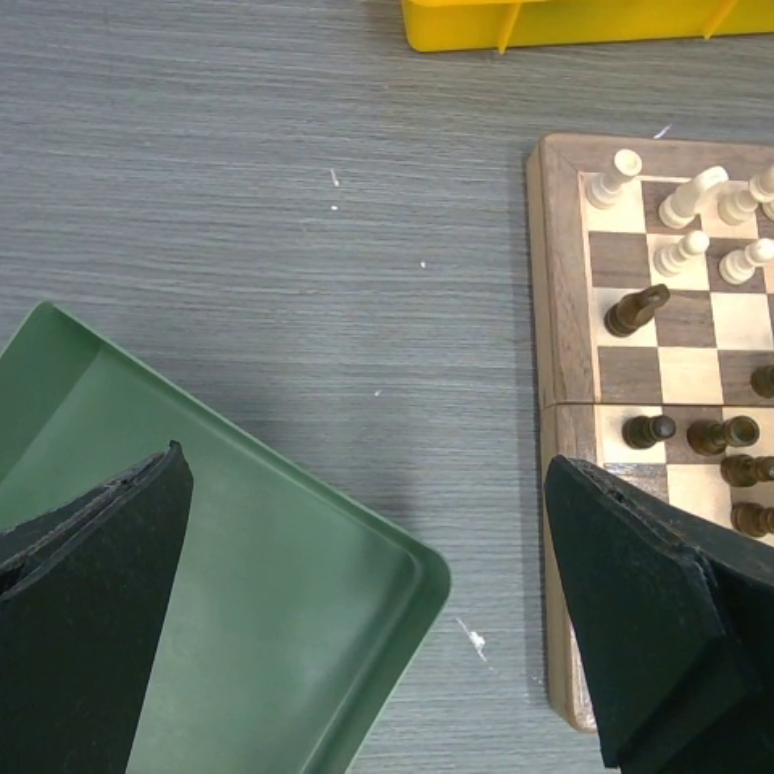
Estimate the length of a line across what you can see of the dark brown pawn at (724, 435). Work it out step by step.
True size ≈ 3.2 cm
Edges: (687, 439), (758, 433)
Apparent size = √((758 - 687)² + (439 - 433)²) = 71 px
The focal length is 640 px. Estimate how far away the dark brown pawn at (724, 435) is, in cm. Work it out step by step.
Depth = focal length · true size / apparent size = 640 · 3.2 / 71 = 28.8 cm
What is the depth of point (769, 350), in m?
0.310
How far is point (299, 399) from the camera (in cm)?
31.1
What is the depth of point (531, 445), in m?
0.317
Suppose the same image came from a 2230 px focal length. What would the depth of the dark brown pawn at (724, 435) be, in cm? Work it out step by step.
Depth = focal length · true size / apparent size = 2230 · 3.2 / 71 = 100.5 cm
